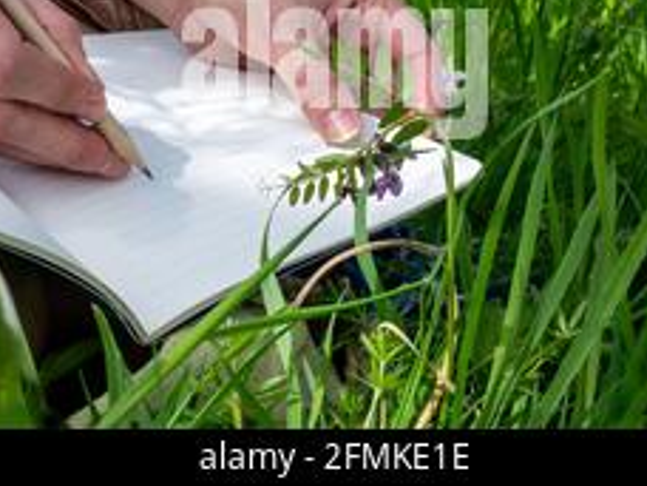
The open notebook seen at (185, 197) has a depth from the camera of 1.139 meters.
